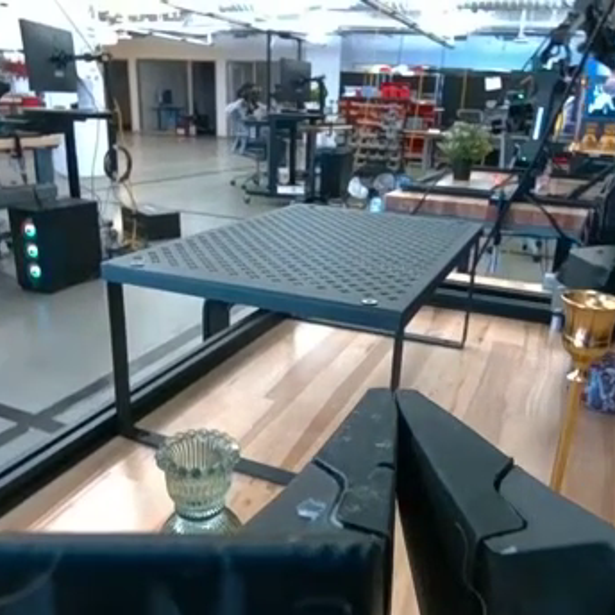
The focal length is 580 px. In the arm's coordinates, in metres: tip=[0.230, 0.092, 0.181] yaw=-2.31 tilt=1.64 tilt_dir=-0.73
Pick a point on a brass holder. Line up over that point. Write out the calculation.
Brass holder: at (594, 310)
Spot straight below the gripper: below the picture
Offset right in the picture ≈ 0.113 m
Offset up in the picture ≈ 0.177 m
Picture right, in the arm's axes = (cos(yaw), sin(yaw)) = (cos(-2.31), sin(-2.31)) = (-0.674, -0.739)
Picture up, in the arm's axes = (-sin(yaw), cos(yaw)) = (0.739, -0.674)
Move = offset right × picture right + offset up × picture up = 0.113 × (-0.674, -0.739) + 0.177 × (0.739, -0.674) = (0.055, -0.203) m
Goal = tip + move = (0.230, 0.092) + (0.055, -0.203) = (0.285, -0.111) m
Length of the move = √(0.055² + (-0.203)²) = 0.210 m
Lined up to begin with (within 0.02 m)? 0.210 ≥ 0.02, so no
